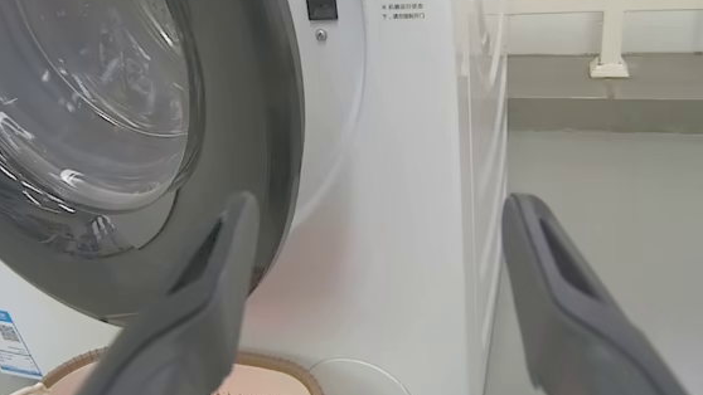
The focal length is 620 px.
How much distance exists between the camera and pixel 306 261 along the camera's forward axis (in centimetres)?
55.0

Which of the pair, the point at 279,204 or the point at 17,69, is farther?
the point at 17,69

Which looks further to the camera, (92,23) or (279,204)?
(92,23)

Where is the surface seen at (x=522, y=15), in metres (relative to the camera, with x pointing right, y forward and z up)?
(0.378, 1.361, 0.408)

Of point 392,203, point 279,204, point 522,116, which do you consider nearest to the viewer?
point 279,204

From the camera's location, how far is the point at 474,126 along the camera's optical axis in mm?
495

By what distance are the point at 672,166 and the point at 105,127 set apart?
948 mm

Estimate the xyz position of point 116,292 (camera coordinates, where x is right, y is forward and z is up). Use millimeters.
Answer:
(-208, 552, -83)

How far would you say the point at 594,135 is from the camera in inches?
48.56

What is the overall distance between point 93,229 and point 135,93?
12.8 cm

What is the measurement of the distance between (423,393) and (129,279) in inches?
11.37

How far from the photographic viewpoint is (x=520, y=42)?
4.576 feet

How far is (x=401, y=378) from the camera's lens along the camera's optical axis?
0.593 metres

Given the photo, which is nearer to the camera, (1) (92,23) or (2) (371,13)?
(2) (371,13)

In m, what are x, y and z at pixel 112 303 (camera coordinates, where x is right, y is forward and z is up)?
(-0.212, 0.554, -0.094)

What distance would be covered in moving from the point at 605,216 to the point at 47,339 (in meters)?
0.813

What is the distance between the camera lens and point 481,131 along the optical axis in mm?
555

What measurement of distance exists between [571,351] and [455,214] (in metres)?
0.407

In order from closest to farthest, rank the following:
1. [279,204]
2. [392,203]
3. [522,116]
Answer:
[279,204], [392,203], [522,116]

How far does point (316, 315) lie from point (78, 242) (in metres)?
0.227

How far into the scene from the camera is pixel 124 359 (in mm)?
78

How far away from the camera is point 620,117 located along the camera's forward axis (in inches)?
47.78

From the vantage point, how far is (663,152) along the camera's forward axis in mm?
1135
